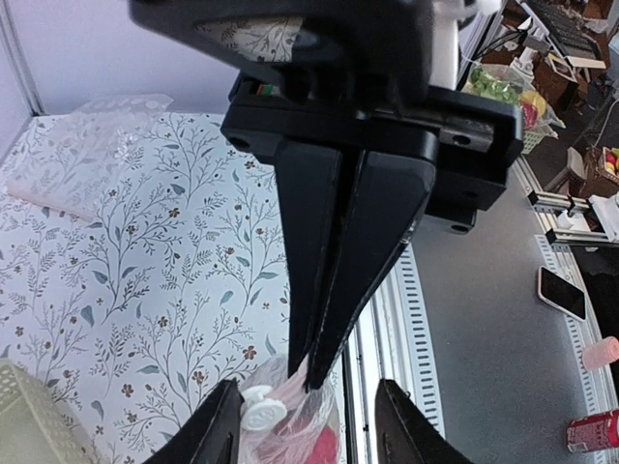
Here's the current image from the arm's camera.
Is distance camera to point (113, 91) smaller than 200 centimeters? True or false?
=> true
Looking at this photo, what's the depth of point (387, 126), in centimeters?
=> ~8.8 centimeters
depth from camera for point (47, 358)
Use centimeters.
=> ~33.1 centimeters
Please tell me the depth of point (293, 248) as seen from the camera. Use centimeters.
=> ~9.9 centimeters
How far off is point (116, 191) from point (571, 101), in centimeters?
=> ~421.2 centimeters
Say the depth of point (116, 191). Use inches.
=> ~19.7 inches
